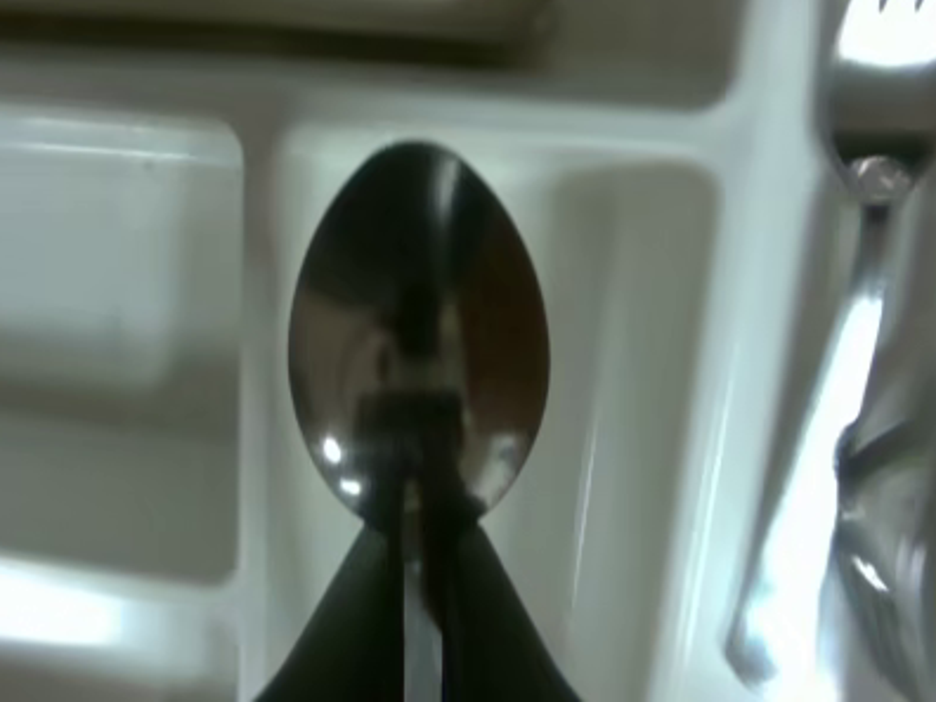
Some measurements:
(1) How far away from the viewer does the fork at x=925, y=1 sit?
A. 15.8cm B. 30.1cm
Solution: A
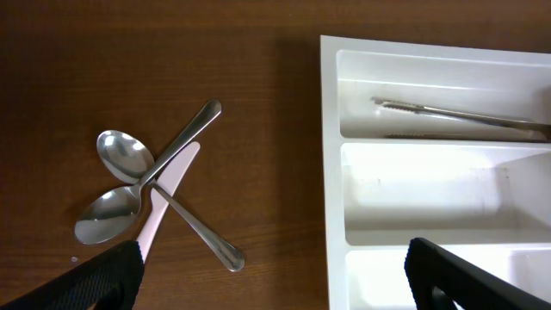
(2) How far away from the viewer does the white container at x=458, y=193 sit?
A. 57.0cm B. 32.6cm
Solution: B
